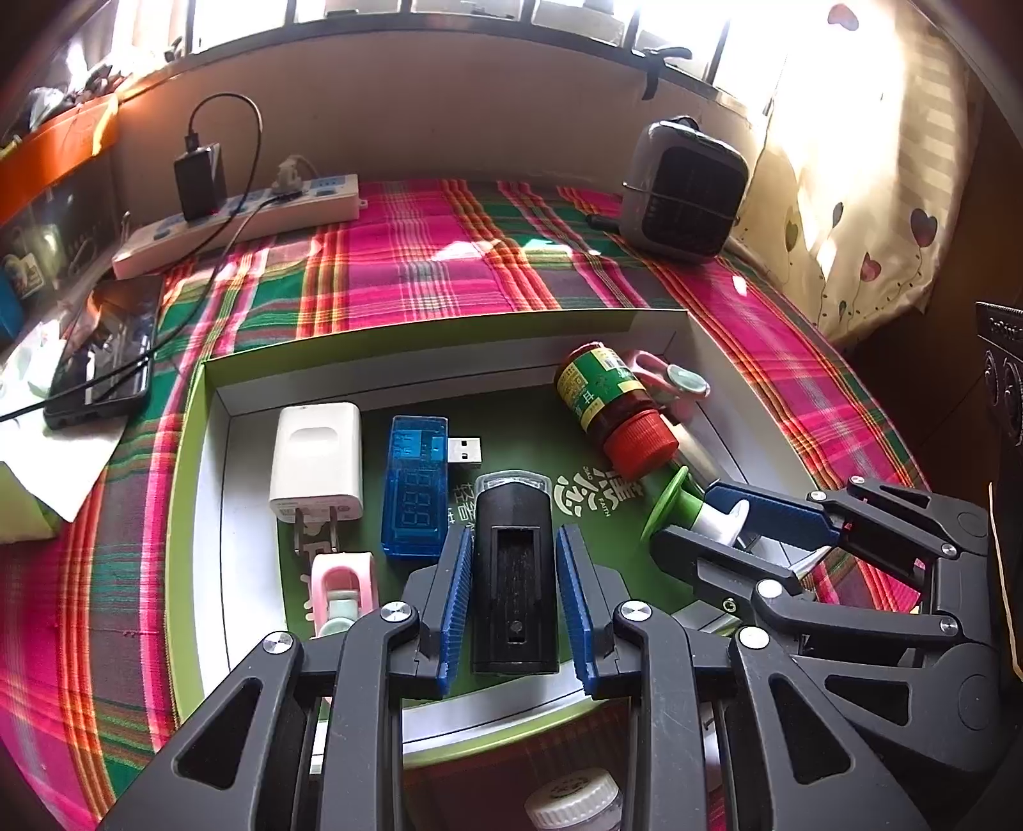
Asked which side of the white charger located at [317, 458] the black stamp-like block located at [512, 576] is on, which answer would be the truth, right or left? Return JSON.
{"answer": "right"}
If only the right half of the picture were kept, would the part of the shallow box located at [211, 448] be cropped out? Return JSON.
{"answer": "yes"}
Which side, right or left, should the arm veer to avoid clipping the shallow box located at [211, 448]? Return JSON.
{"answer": "right"}
